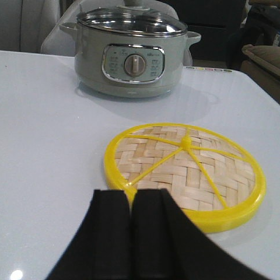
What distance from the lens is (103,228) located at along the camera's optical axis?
8.9 cm

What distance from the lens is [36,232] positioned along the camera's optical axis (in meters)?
0.300

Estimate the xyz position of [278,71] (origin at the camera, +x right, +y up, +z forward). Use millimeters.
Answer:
(636, 318, 1354)

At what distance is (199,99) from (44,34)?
934 mm

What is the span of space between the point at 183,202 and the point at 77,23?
43.1 centimetres

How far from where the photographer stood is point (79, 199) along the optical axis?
347mm

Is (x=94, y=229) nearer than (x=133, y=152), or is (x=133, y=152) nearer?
(x=94, y=229)

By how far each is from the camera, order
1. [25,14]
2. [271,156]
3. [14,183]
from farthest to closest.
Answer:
1. [25,14]
2. [271,156]
3. [14,183]

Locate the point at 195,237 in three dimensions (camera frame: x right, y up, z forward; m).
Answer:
(0.015, -0.027, 0.082)

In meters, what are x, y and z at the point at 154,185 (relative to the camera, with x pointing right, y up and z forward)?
(0.018, -0.054, 0.346)

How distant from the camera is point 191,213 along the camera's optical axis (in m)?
0.320

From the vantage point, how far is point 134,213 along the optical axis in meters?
0.100

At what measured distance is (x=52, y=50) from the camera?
2.846 ft

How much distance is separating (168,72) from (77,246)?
1.772 feet

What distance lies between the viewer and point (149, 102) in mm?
618

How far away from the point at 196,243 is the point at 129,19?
578 mm

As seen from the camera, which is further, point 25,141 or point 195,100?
point 195,100

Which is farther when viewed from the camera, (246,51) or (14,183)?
(246,51)

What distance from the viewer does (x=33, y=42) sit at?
4.407 ft

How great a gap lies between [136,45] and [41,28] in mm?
943

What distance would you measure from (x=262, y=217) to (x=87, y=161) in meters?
0.239

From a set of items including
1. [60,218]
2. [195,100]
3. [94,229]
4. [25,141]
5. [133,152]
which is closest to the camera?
[94,229]

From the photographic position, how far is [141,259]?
8.1cm
